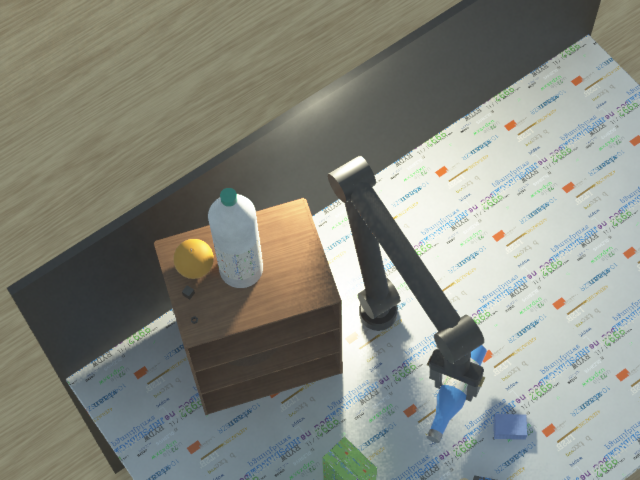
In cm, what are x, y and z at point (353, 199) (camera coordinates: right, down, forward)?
(6.7, -8.1, 258.6)

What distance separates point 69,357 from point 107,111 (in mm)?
1442

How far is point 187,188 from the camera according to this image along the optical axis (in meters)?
2.614

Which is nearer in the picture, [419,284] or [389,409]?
[419,284]

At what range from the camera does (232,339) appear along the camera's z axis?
2.679 meters

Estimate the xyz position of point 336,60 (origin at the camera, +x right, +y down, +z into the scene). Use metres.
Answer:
(0.053, -0.582, 4.207)

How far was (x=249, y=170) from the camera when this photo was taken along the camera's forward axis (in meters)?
2.724

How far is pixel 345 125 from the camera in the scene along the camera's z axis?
112.04 inches

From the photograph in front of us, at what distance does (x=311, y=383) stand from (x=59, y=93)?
1690mm

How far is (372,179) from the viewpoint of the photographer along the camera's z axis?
2.593m

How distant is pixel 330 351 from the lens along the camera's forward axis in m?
2.808

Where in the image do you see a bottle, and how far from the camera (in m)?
(236, 239), 2.386 m

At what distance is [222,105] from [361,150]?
48.55 inches

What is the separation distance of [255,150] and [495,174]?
73.6 centimetres

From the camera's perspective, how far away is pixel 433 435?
8.921ft

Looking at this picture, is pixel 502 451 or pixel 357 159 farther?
pixel 502 451

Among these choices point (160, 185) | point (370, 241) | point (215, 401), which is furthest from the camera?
point (160, 185)

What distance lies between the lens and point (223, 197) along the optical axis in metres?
2.320
